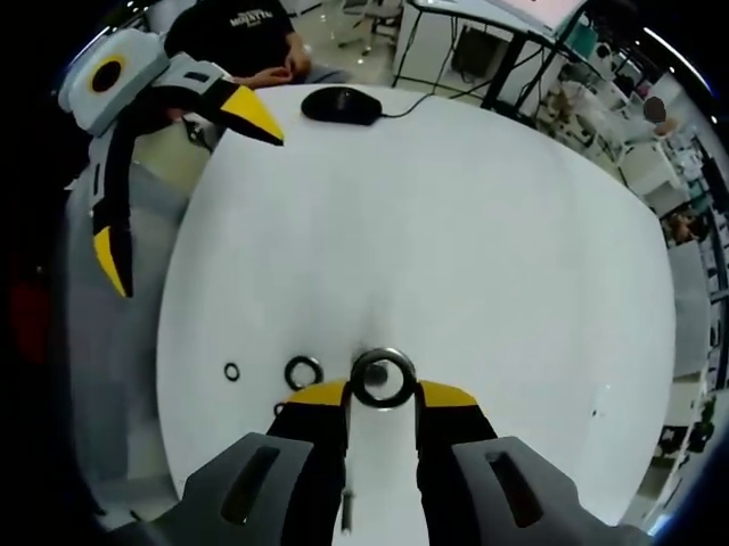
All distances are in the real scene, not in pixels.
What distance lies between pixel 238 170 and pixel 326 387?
277mm

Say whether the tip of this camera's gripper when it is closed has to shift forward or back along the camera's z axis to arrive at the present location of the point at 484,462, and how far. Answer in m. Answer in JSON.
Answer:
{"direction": "back", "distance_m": 0.082}

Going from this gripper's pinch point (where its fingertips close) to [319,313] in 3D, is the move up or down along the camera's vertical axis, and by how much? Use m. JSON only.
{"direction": "up", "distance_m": 0.030}

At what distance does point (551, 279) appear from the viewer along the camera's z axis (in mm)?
235

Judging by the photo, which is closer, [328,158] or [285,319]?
[285,319]

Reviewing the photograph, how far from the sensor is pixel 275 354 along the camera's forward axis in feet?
0.654

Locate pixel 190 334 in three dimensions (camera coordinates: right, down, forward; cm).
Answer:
(-19.1, 6.0, 19.5)

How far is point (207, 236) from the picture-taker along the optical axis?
222mm

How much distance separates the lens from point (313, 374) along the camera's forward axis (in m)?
0.197

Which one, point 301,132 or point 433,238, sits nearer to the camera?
point 433,238

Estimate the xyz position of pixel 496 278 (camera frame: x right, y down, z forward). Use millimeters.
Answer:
(128, 0, 229)

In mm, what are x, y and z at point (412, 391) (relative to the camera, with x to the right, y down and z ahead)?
(22, 63, 122)

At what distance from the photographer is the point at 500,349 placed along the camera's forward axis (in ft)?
0.695

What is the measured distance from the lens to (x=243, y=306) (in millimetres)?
207

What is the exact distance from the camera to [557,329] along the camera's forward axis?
0.220m

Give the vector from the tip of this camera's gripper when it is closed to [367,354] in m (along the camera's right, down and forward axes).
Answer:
(-0.007, -0.019, 0.005)

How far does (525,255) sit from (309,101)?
332 mm

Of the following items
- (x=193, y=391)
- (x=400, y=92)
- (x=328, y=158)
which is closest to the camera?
(x=193, y=391)

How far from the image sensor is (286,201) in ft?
0.774

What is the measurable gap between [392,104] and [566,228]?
0.306 metres

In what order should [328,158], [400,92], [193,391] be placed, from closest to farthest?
[193,391]
[328,158]
[400,92]

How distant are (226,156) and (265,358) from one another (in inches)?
10.31

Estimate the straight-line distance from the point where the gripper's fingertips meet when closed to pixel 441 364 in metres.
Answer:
0.101

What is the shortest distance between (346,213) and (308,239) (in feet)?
0.153

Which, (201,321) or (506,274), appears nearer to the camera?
(201,321)

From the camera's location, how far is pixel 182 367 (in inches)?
7.31

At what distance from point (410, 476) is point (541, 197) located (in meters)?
0.374
